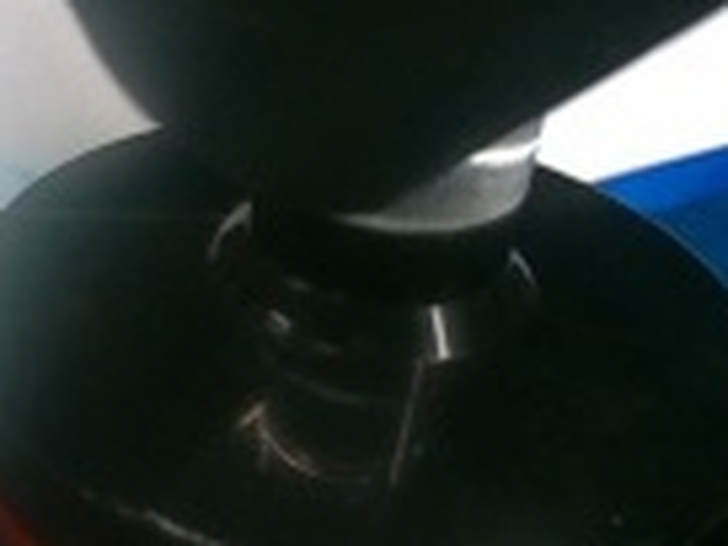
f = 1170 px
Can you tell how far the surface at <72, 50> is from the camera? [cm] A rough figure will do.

23

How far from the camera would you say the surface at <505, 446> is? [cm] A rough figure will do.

7

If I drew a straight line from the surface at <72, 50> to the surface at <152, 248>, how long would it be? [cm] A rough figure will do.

16

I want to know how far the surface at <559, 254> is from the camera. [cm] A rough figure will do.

9

